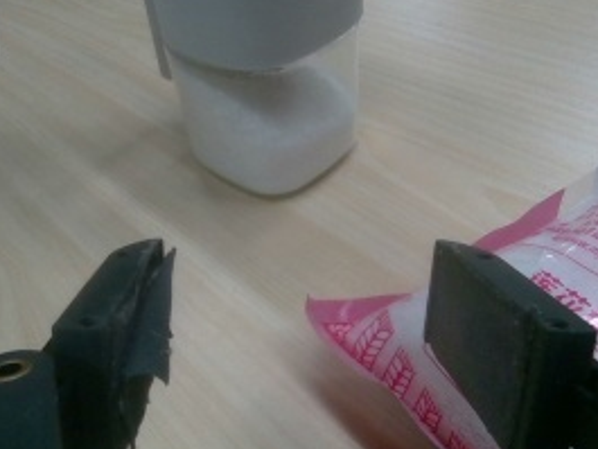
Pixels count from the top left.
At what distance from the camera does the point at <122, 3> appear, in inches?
Around 16.6 in.
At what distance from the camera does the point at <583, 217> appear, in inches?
Around 6.4 in.
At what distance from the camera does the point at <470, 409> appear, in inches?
Around 5.0 in.
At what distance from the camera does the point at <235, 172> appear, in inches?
Around 9.1 in.
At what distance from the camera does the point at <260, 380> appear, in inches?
Around 6.7 in.
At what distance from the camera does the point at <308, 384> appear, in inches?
Around 6.7 in.
